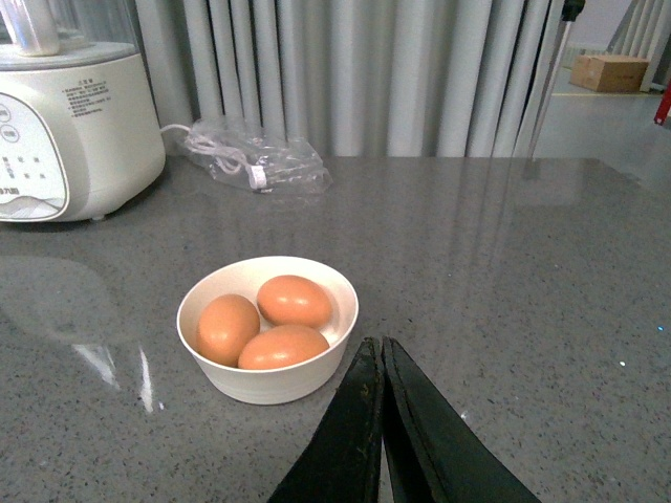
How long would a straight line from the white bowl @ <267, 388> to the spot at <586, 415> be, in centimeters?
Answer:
Straight line: 20.0 cm.
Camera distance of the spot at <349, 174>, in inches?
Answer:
The spot at <349, 174> sits about 24.1 in away.
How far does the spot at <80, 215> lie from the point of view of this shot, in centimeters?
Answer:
Depth: 45.3 cm.
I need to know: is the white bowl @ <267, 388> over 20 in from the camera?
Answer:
No.
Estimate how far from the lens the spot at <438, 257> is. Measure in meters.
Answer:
Its depth is about 0.419 m.
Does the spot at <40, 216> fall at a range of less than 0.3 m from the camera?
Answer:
No.
